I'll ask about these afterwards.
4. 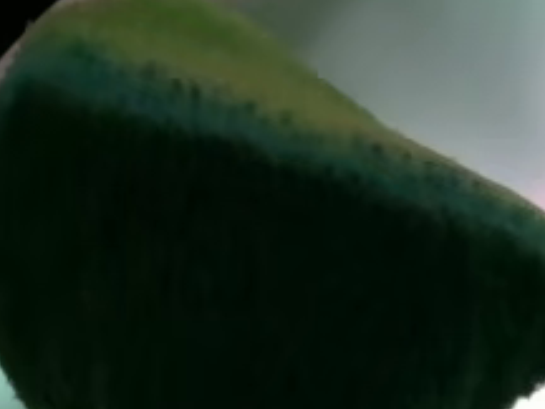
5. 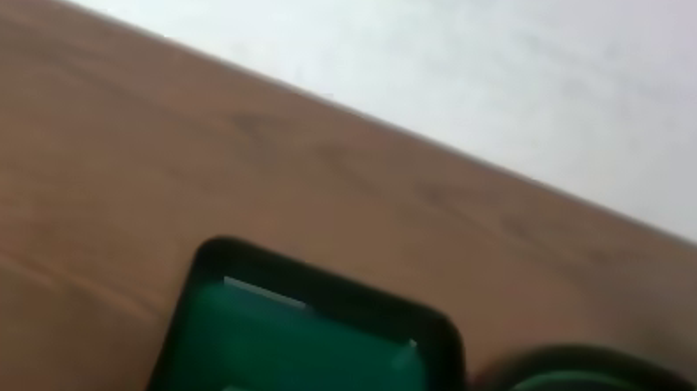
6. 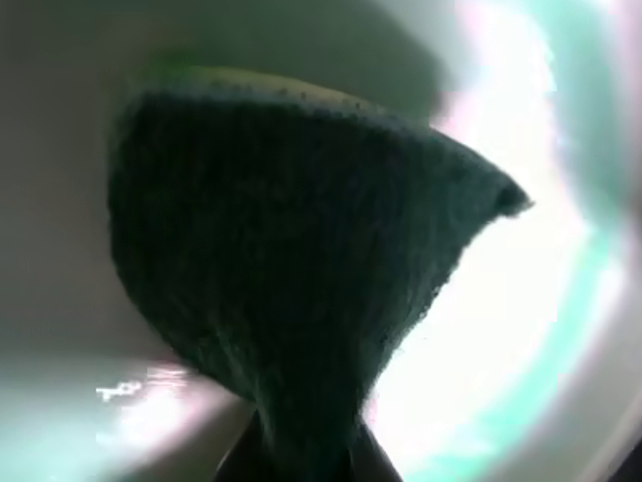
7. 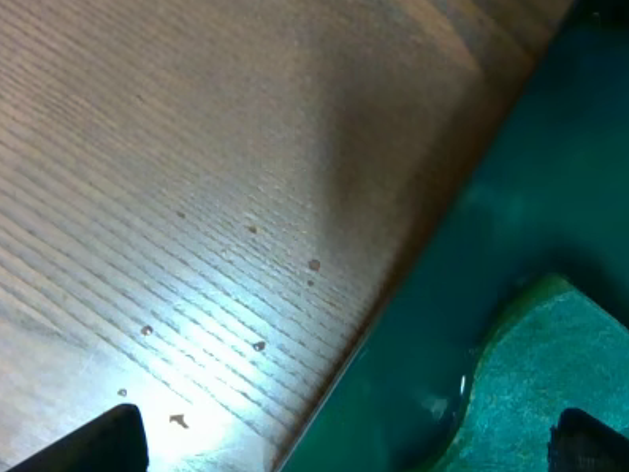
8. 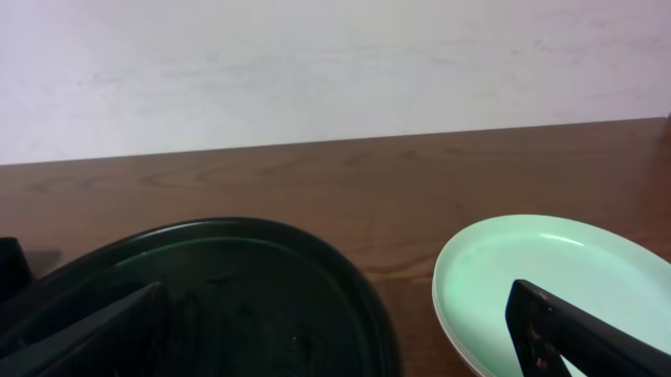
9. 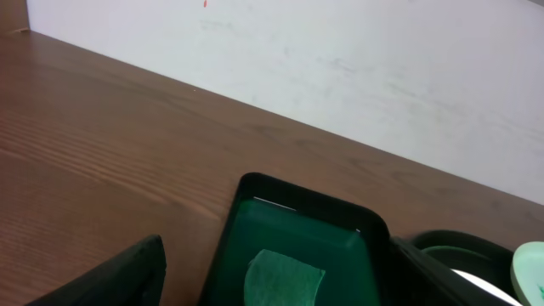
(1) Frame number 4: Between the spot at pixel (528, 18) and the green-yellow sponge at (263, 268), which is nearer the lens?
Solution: The green-yellow sponge at (263, 268)
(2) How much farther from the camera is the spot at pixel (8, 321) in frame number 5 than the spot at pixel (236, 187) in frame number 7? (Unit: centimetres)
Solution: 9.2 cm
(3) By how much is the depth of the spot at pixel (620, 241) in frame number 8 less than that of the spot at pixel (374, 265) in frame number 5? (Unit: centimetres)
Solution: 19.0 cm
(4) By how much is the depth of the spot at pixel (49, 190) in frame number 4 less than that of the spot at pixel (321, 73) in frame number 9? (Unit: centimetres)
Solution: 48.9 cm
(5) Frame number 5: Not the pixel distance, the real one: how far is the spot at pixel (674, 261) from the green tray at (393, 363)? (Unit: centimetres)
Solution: 44.2 cm
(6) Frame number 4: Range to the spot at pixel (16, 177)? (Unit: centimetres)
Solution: 7.8 cm
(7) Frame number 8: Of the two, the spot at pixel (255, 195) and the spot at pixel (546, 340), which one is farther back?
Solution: The spot at pixel (255, 195)
